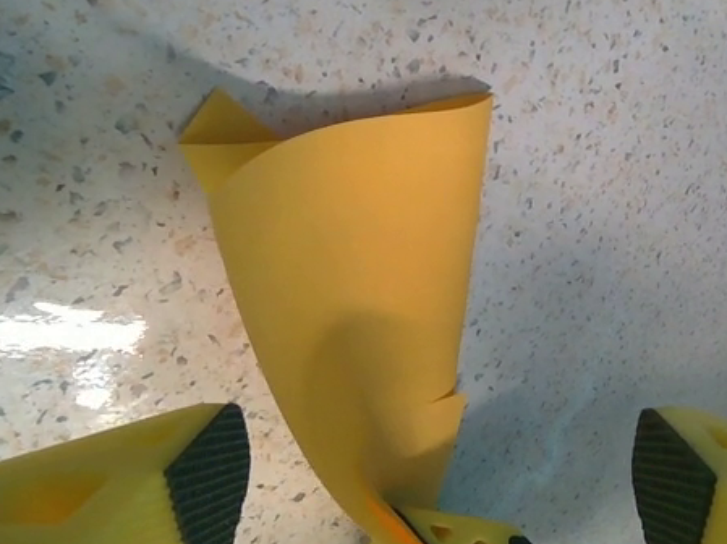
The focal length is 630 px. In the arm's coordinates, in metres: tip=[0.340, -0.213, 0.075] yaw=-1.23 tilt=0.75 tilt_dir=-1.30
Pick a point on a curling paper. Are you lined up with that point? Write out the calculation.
Curling paper: pixel (357, 287)
Spot straight below the gripper: (247, 264)
Offset right in the picture ≈ 0.028 m
Offset up in the picture ≈ -0.022 m
Picture right, in the arm's axes = (cos(yaw), sin(yaw)) = (cos(-1.23), sin(-1.23)) = (0.334, -0.942)
Picture up, in the arm's axes = (-sin(yaw), cos(yaw)) = (0.942, 0.334)
Move = offset right * picture right + offset up * picture up = 0.028 * (0.334, -0.942) + (-0.022) * (0.942, 0.334) = (-0.011, -0.034) m
Target = tip + move = (0.340, -0.213) + (-0.011, -0.034) = (0.329, -0.247) m
Length of the move = sqrt((-0.011)^2 + (-0.034)^2) = 0.036 m
Lined up (within 0.02 m)? 0.036 >= 0.02, so no
